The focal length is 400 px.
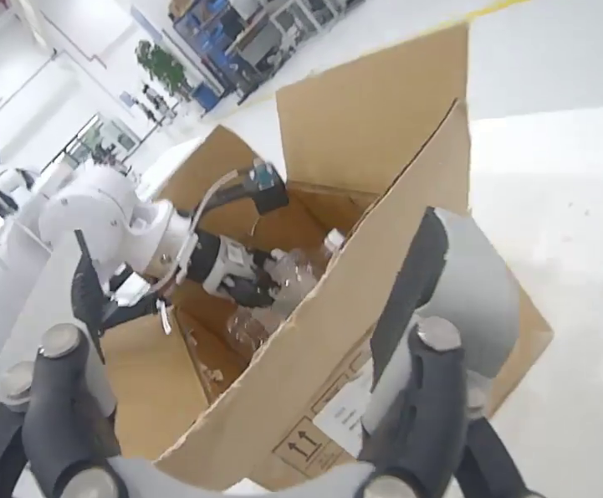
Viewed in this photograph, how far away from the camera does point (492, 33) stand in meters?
2.095

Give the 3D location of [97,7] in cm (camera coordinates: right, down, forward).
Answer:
(-370.7, -438.0, 660.9)

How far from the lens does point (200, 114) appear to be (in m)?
6.780

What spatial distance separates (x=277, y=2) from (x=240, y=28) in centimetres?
84.9

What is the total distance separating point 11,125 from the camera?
6.343 metres

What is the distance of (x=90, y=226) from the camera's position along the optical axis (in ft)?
1.099

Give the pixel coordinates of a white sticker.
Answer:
(346, 428)

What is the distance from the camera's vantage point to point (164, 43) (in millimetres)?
6291

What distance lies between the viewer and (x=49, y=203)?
1.060 feet

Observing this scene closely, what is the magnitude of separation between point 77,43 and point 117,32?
75.3 cm

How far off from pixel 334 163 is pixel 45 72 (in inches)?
326.39

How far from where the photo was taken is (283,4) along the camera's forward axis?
5.101 metres

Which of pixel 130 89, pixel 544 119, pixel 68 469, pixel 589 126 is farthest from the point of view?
pixel 130 89

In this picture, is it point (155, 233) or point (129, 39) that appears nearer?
point (155, 233)

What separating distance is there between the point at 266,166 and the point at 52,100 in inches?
319.80

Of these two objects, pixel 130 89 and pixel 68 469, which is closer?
pixel 68 469

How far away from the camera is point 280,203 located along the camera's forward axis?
0.408 m

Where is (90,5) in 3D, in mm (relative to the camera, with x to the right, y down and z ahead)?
(-3823, -4406, 6580)
